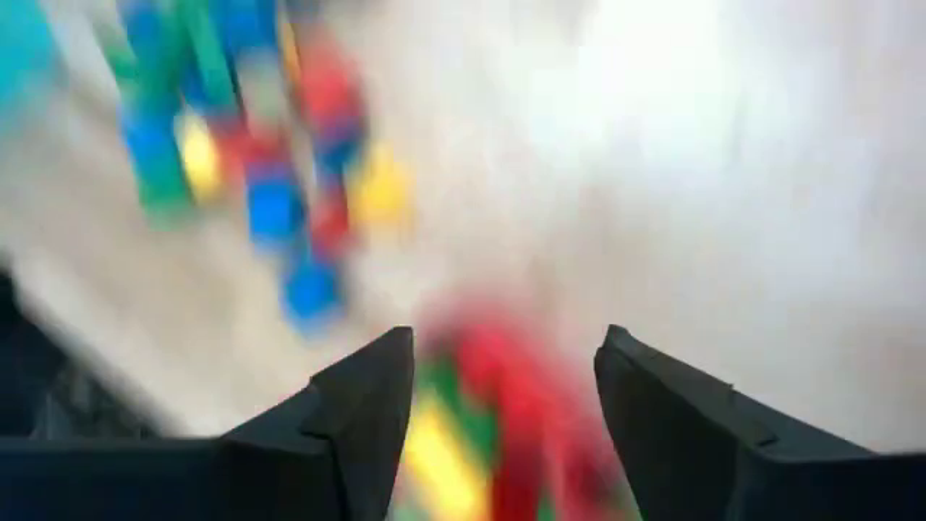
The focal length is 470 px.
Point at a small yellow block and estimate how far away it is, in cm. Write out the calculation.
Location: (197, 143)
Edges: (192, 115), (208, 200)
Size in the image = sqrt((208 - 192)^2 + (200 - 115)^2) = 86 px
True size ≈ 5.5 cm
Depth = focal length * true size / size in the image = 470 * 5.5 / 86 = 30.1 cm
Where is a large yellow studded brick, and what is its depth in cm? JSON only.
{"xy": [449, 476], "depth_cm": 24.9}
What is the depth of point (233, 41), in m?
0.265
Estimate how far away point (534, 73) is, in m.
0.261
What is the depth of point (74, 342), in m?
0.373
